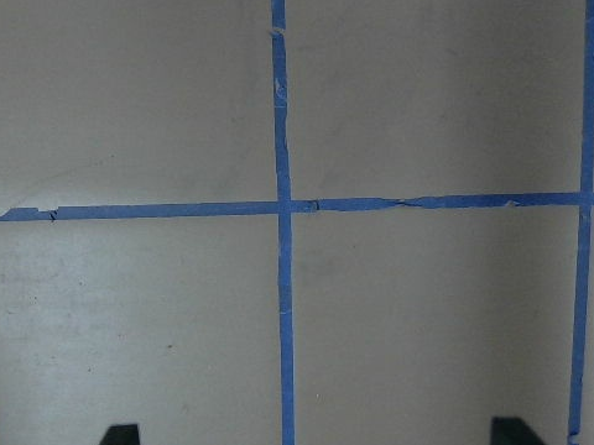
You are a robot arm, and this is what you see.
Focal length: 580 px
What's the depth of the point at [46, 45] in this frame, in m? 0.421 m
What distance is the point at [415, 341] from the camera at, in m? 0.469 m
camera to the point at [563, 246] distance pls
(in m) 0.467 m
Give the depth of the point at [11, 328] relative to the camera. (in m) 0.446 m
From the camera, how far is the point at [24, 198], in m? 0.434 m
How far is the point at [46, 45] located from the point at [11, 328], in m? 0.222 m
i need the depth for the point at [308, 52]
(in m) 0.435 m
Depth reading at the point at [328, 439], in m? 0.475 m
